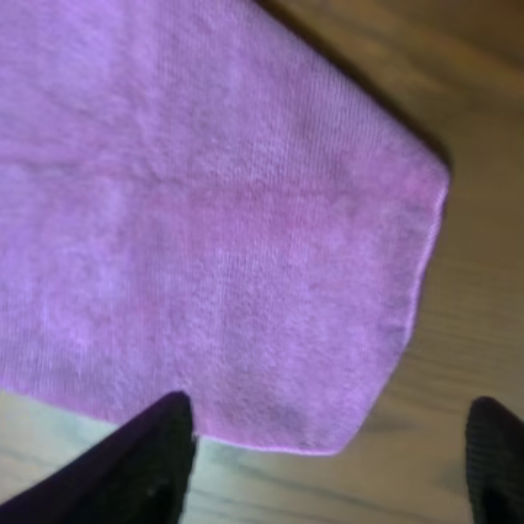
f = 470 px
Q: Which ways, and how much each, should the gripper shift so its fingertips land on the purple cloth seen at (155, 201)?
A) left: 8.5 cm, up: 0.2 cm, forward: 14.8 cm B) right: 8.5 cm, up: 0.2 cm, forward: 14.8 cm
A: A) left: 8.5 cm, up: 0.2 cm, forward: 14.8 cm
